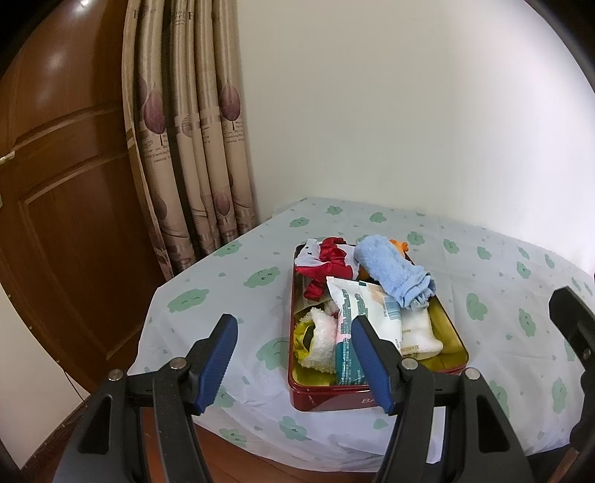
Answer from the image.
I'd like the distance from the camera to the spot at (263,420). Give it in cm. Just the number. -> 22.3
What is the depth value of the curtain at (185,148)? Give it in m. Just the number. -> 0.596
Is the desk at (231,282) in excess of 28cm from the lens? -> Yes.
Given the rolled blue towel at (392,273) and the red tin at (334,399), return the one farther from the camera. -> rolled blue towel
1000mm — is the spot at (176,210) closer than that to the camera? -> Yes.
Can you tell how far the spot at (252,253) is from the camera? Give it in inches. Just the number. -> 17.5
